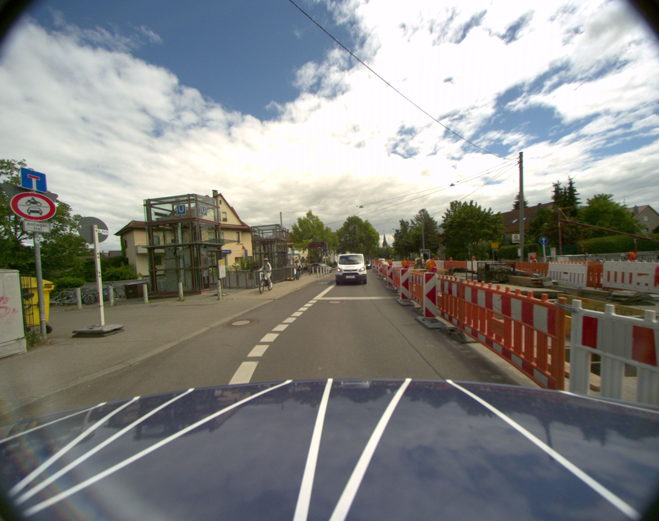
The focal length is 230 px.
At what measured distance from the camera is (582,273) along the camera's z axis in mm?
8619

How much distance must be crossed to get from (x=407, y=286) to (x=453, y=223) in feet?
122

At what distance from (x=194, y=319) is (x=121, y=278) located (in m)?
27.5

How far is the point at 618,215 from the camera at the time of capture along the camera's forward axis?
4111 cm

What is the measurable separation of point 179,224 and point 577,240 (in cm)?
3302

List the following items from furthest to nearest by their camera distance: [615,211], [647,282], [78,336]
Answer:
[615,211] > [647,282] > [78,336]

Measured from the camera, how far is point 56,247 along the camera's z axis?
13.9 meters

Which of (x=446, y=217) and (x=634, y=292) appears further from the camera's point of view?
(x=446, y=217)

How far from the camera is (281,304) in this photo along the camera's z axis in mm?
9093

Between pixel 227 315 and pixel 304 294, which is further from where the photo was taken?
pixel 304 294

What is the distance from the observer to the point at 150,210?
11930 millimetres

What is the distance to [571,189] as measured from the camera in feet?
86.0

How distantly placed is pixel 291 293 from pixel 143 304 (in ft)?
22.9

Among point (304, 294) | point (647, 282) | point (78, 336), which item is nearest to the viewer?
point (78, 336)

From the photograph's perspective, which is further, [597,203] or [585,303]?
[597,203]

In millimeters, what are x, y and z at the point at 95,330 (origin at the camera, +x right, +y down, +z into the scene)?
(-6514, 1867, 6401)

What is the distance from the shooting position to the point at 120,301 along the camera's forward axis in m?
13.1

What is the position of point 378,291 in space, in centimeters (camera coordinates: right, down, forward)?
(244, 146, 1175)

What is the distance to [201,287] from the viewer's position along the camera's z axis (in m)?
11.3

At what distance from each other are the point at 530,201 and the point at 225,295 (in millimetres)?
85679

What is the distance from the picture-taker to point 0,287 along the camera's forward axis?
3981mm

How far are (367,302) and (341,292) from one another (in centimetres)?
302

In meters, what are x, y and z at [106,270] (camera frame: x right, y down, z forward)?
(-27.99, 0.90, 28.92)
